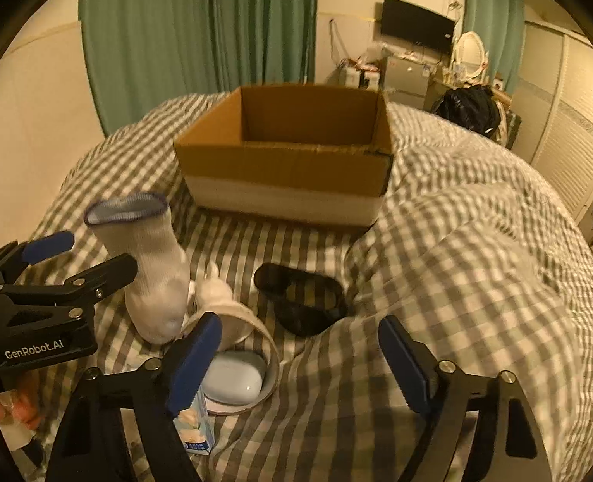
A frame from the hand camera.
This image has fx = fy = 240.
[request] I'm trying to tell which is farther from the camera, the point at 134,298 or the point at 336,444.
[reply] the point at 134,298
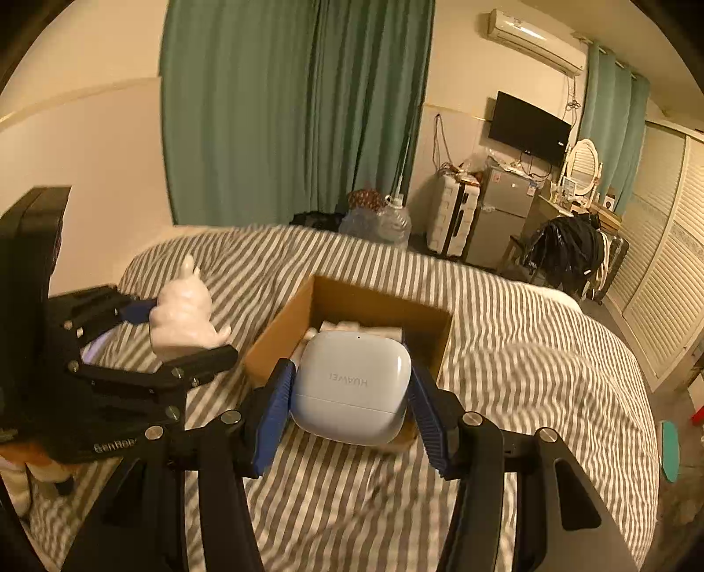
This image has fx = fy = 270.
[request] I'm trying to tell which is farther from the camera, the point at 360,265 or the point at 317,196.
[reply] the point at 317,196
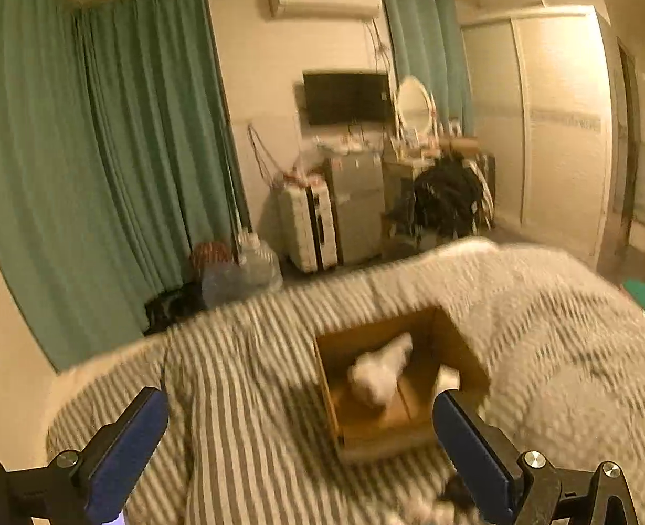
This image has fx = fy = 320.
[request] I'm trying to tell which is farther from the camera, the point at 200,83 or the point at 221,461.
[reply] the point at 200,83
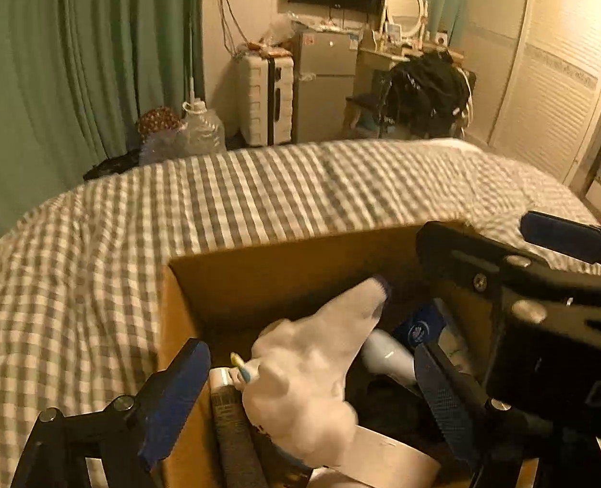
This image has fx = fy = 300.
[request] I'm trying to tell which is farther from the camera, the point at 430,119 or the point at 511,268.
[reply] the point at 430,119
